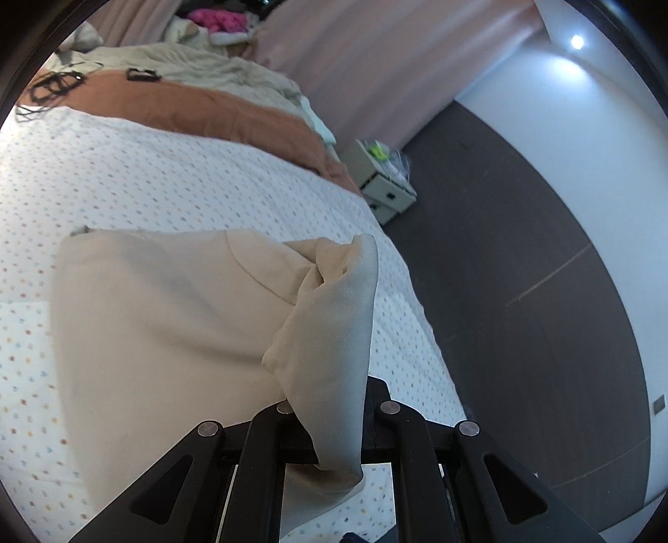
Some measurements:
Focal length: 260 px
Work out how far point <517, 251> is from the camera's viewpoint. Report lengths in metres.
From the lens, point <517, 251> is about 1.152 m away.
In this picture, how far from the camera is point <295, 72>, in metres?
Along the camera's viewing axis, point <295, 72> is 1.015 m out.
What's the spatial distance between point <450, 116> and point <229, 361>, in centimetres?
The distance from point <450, 116> to point <229, 361> is 205.5 cm.
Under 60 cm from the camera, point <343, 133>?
no
